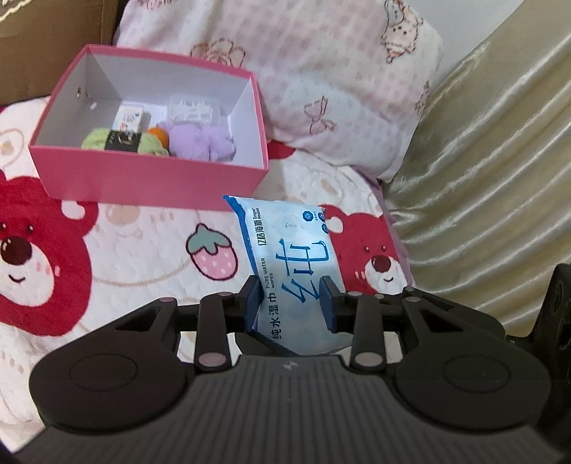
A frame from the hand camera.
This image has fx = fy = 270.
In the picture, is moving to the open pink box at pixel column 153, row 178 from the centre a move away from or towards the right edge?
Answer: away from
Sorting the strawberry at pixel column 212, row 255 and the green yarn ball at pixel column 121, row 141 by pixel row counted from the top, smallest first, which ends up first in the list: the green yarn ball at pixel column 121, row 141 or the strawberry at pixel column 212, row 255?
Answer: the green yarn ball
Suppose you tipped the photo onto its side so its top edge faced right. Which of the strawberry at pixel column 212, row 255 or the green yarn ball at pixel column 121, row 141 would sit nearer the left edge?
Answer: the strawberry
